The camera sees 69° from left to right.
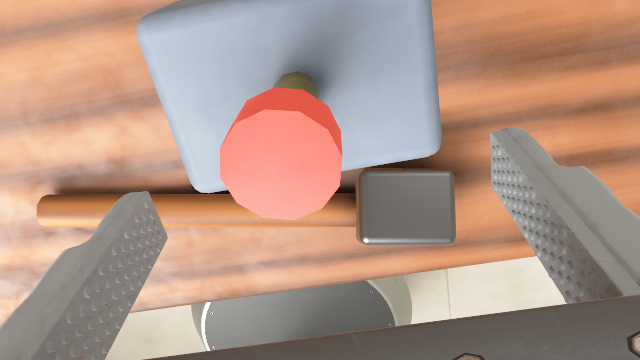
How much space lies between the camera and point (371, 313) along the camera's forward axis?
1074mm

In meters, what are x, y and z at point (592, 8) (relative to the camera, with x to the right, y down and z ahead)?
(0.177, -0.111, 0.300)

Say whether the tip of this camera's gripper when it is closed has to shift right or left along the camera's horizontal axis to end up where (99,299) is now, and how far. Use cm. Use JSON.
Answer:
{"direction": "left", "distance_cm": 5.6}

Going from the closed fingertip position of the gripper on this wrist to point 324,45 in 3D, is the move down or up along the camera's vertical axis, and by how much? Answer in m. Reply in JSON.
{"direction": "up", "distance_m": 0.056}

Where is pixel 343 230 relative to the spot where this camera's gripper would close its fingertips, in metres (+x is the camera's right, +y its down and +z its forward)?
(0.020, 0.039, 0.231)

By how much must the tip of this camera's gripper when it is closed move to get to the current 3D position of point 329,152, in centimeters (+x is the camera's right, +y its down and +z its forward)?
(0.3, -1.0, -2.2)

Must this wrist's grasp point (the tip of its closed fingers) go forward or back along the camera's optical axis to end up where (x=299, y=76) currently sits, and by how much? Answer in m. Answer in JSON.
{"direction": "forward", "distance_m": 0.031}

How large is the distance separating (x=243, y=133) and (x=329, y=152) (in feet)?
0.081

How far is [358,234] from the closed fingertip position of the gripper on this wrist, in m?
0.174

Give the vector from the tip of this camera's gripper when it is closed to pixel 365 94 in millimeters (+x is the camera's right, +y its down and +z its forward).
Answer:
(20, -38, 41)

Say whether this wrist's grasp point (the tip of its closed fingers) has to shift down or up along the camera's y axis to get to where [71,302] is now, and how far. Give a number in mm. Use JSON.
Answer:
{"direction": "down", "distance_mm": 26}

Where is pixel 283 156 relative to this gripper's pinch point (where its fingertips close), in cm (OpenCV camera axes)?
(-1.0, -0.9, -2.1)

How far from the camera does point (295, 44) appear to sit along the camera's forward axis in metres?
0.184

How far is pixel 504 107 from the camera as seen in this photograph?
33.2 cm

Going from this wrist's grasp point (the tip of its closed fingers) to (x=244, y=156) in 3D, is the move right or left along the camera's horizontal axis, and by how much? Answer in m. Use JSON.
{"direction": "left", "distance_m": 0.021}

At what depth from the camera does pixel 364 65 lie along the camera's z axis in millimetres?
188

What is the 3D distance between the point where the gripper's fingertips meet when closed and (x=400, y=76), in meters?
0.067

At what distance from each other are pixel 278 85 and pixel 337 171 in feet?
0.198

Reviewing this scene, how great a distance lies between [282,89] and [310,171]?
28mm

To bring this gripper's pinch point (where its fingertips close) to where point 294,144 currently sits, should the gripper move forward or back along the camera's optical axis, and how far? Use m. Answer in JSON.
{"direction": "back", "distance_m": 0.023}
